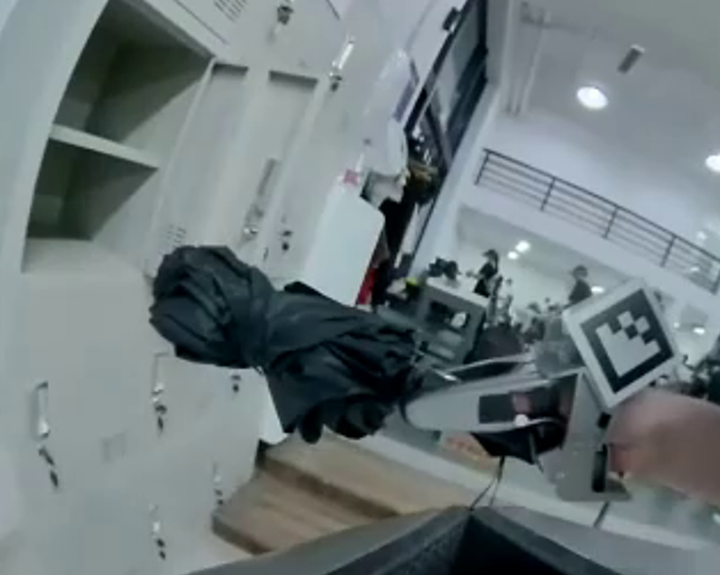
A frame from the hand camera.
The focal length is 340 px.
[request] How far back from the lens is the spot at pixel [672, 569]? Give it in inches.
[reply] 1.7 in
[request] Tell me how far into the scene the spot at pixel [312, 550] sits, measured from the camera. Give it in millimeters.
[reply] 72 mm
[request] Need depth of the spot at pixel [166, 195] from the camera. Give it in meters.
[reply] 0.651 m
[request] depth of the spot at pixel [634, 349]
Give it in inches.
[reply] 6.6 in
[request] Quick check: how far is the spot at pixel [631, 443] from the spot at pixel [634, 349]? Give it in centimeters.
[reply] 7.7 cm
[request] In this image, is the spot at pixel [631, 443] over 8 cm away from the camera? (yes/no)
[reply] yes
